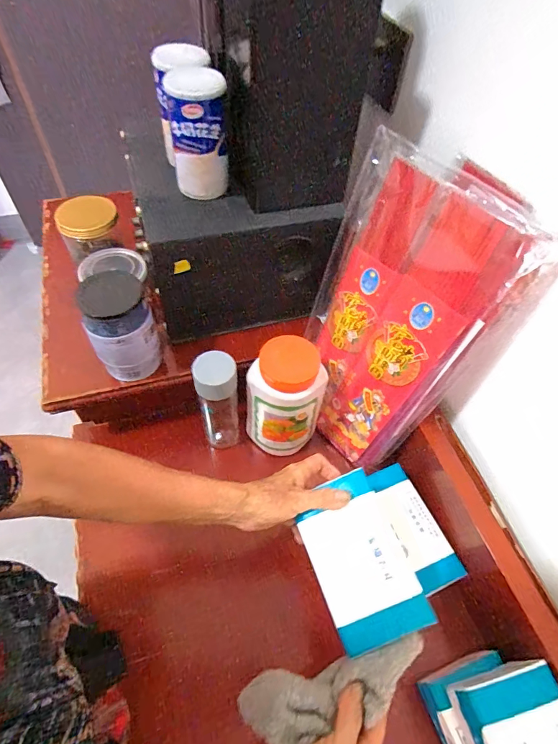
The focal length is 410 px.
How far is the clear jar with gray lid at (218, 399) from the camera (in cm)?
58.6
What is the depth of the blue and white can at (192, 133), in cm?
49.2
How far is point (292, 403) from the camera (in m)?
0.53
